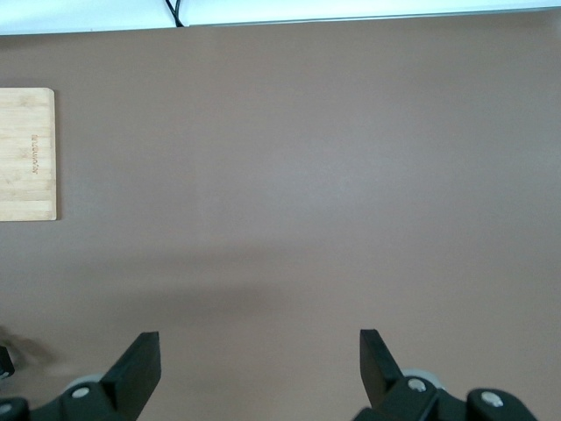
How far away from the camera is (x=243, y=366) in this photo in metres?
0.624

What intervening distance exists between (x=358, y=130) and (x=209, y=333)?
1.518ft

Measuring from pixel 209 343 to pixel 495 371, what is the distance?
1.744ft

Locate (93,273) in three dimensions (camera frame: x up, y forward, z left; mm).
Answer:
(-113, 622, 350)

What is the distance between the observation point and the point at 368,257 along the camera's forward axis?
621 mm

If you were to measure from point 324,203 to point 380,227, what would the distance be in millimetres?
112

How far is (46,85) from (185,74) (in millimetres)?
258

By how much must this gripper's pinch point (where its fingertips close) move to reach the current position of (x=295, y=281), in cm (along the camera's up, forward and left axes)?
(-6.8, 45.8, -3.5)

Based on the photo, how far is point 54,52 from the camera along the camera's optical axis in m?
0.619

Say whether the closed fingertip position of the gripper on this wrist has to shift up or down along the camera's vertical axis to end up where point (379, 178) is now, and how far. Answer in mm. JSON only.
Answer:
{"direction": "up", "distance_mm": 121}

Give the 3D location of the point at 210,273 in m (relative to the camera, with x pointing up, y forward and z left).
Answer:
(-0.112, 0.622, 0.132)

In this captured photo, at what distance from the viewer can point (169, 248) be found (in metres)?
0.622

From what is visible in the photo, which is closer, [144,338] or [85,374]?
[144,338]

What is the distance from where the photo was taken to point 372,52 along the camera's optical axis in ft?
2.026

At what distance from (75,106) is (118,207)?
0.202m

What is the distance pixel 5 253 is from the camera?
0.621 metres

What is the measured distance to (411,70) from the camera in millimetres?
618

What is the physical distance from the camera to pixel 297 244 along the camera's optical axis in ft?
2.038

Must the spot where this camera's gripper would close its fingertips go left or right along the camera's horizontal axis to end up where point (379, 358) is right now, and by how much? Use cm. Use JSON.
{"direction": "right", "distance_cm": 4.6}

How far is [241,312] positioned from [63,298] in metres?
0.331

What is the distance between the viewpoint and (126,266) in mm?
622

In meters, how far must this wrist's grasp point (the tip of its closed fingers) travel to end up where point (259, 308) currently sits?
0.474

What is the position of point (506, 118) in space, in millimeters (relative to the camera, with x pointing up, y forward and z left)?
(171, 618, -411)
